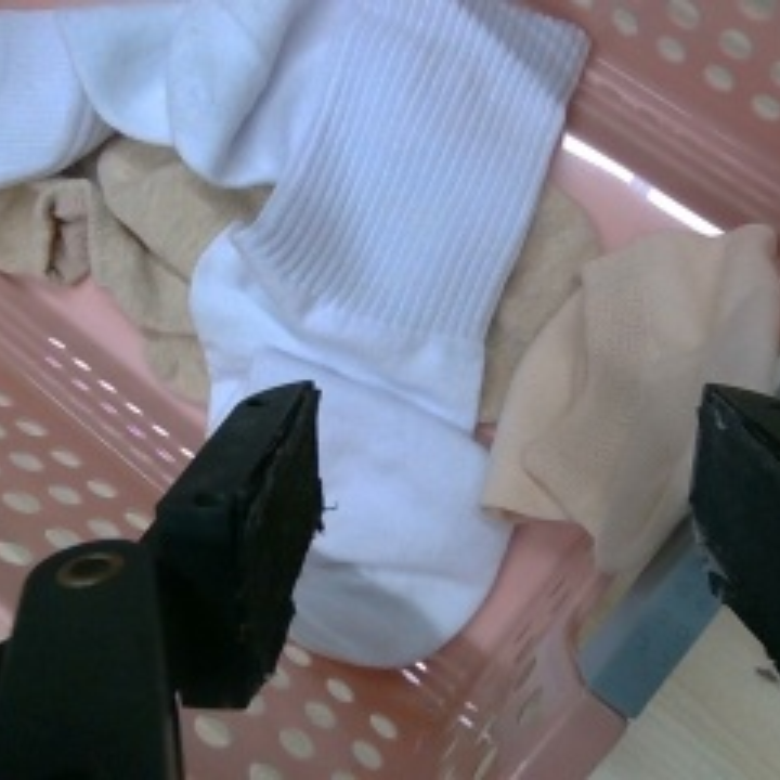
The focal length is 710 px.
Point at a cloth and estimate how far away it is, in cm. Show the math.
Location: (661, 329)
Endpoints: (545, 518), (744, 229)
Size in pixels = sqrt((744 - 545)^2 + (518 - 229)^2) = 351 px
True size ≈ 8.9 cm
Distance = focal length * true size / size in pixels = 710 * 8.9 / 351 = 18.0 cm
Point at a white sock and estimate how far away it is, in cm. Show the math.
Location: (404, 560)
Endpoints: (363, 389), (414, 657)
Size in pixels = sqrt((414 - 363)^2 + (657 - 389)^2) = 273 px
True size ≈ 7.8 cm
Distance = focal length * true size / size in pixels = 710 * 7.8 / 273 = 20.3 cm
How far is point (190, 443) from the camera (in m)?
0.22
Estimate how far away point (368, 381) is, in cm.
20.1
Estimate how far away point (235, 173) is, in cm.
19.3
